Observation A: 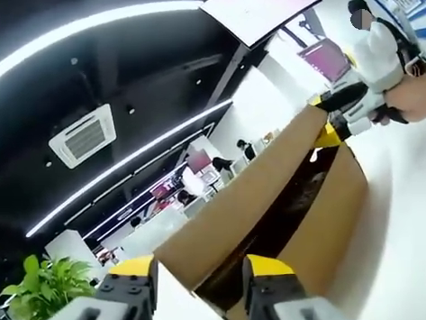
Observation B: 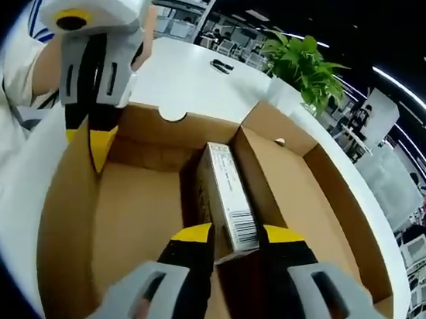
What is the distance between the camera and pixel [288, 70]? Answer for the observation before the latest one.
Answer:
436.8 centimeters
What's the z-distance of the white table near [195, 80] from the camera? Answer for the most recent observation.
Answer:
50.0 centimeters
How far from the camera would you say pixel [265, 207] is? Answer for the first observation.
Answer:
14.2 centimeters
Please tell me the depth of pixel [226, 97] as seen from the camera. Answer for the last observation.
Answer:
48.6 centimeters
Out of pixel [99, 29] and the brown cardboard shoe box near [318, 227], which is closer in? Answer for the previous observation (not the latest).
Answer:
the brown cardboard shoe box near [318, 227]
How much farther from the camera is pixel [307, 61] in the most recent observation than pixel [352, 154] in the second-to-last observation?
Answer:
16.2 centimeters
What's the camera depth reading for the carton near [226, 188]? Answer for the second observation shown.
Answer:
14.5 centimeters
